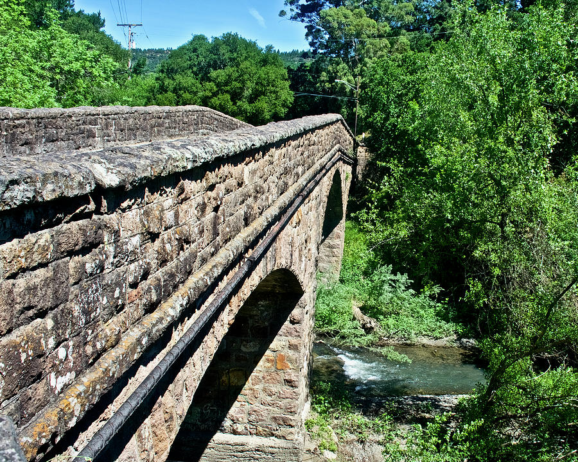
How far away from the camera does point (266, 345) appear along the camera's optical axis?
7012mm

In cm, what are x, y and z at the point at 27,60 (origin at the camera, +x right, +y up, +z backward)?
(-566, 370, -1084)

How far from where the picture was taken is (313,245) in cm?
744

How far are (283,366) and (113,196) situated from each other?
218 inches

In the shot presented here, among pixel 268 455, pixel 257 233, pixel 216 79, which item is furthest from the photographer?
pixel 216 79

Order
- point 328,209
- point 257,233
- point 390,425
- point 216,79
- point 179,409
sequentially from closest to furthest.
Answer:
point 179,409
point 257,233
point 390,425
point 328,209
point 216,79

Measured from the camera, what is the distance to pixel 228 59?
33.2m

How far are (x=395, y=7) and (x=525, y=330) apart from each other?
25.7m

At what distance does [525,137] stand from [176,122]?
6450 mm

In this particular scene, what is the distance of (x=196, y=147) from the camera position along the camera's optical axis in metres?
2.73

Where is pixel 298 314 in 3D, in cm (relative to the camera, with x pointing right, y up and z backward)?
(13, -117, -705)

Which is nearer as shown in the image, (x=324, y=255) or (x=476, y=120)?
(x=476, y=120)

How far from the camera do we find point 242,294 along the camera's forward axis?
11.9 ft

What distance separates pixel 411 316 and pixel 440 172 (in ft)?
13.7

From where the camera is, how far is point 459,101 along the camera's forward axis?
10609 mm

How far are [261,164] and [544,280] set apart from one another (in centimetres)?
628

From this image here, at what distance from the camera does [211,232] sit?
9.85 ft

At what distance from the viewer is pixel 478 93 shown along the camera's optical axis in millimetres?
9836

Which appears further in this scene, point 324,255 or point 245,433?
point 324,255

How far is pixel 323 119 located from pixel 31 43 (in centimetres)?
718

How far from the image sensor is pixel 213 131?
11.2m

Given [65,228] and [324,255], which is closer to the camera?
[65,228]

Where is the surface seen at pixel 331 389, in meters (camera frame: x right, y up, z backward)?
(0.82, -3.09, -9.77)
